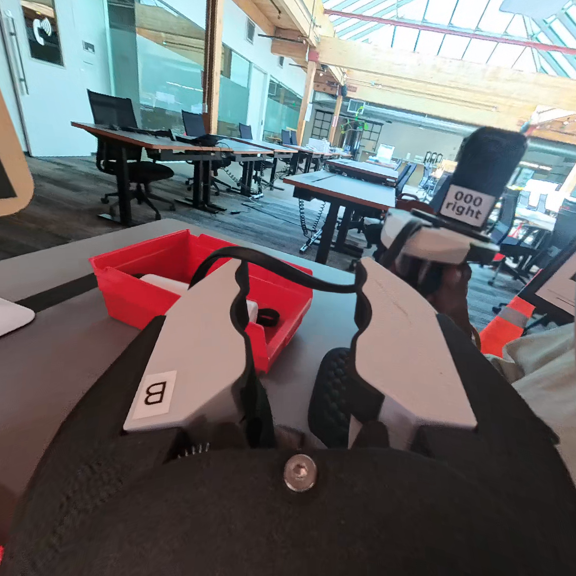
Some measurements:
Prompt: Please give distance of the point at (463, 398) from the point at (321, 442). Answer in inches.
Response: 12.4in

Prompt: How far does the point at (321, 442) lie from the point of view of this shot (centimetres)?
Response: 33.6cm

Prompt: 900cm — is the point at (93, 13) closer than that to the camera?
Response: yes

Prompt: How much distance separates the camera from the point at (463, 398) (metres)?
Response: 0.064m

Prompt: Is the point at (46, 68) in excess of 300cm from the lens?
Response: yes

